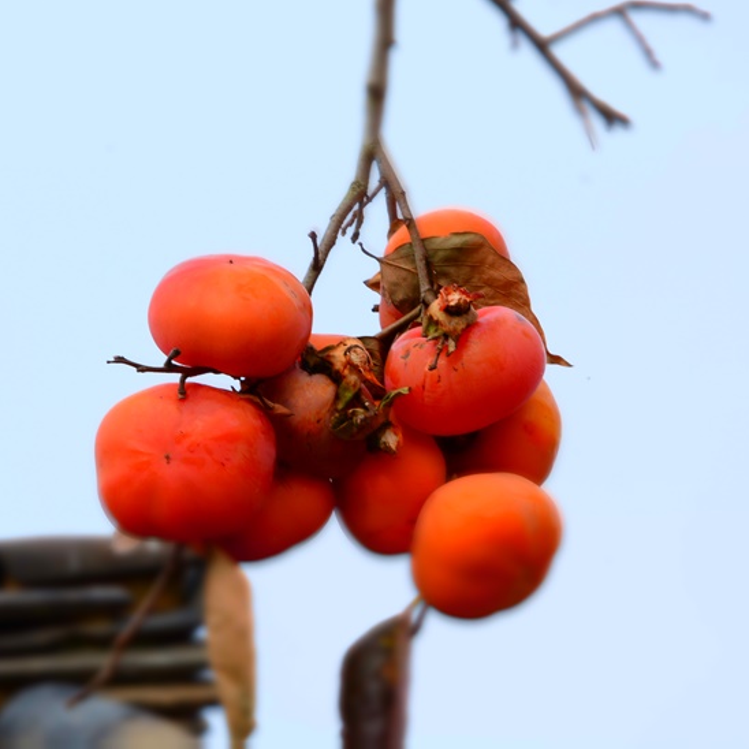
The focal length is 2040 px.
Verify: the withered leaf on branch located at (458, 271) has smaller depth from the camera than the ripe persimmon located at (183, 462).
Answer:
No.
how far between the ripe persimmon located at (183, 462) and the cluster of persimmons located at (346, 427)
Measure in millimetres. Number only.
Answer:
70
Does the gap between the lens and the bare branch located at (409, 220) exceed 500 millimetres?
Answer:
Yes.
How far off is the thin twig located at (131, 628) from whoever took this picture? Measure in millimetres. Number only.
Answer:
701
the depth at the spot at pixel (402, 457)? Measure in millimetres. Number only.
Answer:
801
Give me the depth of the dried leaf located at (231, 643). Measure in millimetres. Number only.
Answer:
712
Judge whether the cluster of persimmons located at (346, 427) lies more than 400 millimetres away from the camera.
Answer:
Yes.
